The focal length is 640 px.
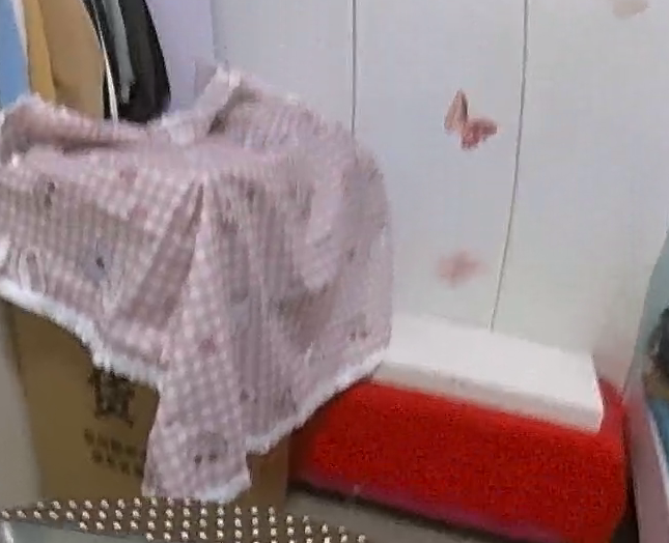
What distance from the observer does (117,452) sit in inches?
43.39

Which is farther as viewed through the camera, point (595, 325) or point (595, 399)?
point (595, 325)

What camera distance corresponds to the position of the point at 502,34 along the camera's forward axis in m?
1.400

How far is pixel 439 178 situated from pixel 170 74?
0.700 metres

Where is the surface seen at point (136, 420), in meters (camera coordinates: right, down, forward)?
(-0.347, 0.260, 1.067)

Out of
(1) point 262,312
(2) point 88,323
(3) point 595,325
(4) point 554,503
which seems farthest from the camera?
(3) point 595,325

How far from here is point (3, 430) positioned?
3.630ft

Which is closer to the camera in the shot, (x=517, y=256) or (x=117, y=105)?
(x=117, y=105)

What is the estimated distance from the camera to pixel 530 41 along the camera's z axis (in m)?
1.387

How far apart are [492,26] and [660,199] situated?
0.537m

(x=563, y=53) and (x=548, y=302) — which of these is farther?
(x=548, y=302)

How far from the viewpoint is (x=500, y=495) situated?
1.325 m

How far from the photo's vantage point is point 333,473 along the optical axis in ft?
4.699

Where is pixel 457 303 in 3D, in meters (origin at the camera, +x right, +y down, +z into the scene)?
(0.316, 0.068, 1.622)

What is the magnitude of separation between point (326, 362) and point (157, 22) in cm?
94.0

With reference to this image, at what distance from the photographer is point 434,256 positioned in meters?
1.604

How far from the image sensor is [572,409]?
127.6 cm

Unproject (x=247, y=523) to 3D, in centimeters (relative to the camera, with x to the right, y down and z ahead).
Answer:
(-5.5, 17.0, 40.9)

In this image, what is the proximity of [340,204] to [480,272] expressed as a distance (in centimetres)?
47.7

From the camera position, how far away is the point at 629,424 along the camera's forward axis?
140.0cm

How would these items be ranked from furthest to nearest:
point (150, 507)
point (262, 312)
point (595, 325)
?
1. point (595, 325)
2. point (262, 312)
3. point (150, 507)

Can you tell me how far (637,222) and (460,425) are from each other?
0.665 metres

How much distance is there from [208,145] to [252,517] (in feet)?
3.314
